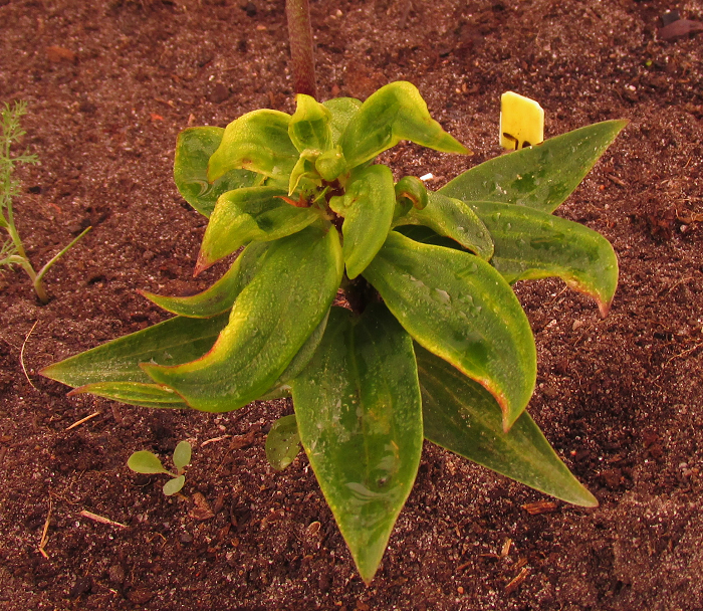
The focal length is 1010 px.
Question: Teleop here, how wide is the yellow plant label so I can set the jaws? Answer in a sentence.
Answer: In reality, the yellow plant label is 16 mm wide.

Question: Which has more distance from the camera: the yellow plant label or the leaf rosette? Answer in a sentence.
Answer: Of the leaf rosette and the yellow plant label, the more remote from the camera is the yellow plant label.

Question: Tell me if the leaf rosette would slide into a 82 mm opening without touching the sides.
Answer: nope

